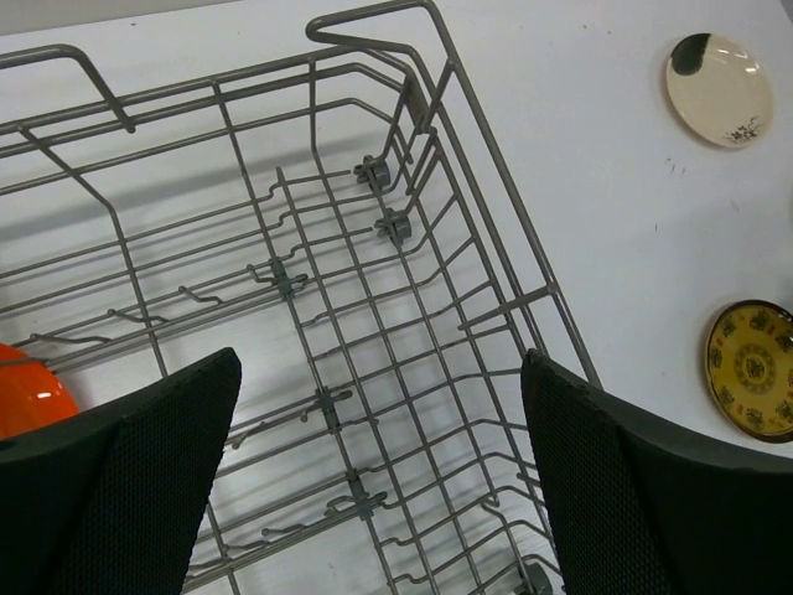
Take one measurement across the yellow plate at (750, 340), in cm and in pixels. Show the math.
True span ≈ 14.1 cm
Opposite edges: (749, 301), (749, 433)
Span in pixels = 433 - 301 = 132 px
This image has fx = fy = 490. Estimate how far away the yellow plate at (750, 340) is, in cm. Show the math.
Distance from the camera = focal length · true span / span in pixels = 490 · 14.1 / 132 = 52.3 cm
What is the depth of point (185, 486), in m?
0.110
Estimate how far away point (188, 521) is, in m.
0.112
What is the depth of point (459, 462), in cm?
43.5
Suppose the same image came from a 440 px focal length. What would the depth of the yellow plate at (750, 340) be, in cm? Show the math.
Distance from the camera = focal length · true span / span in pixels = 440 · 14.1 / 132 = 47.0 cm
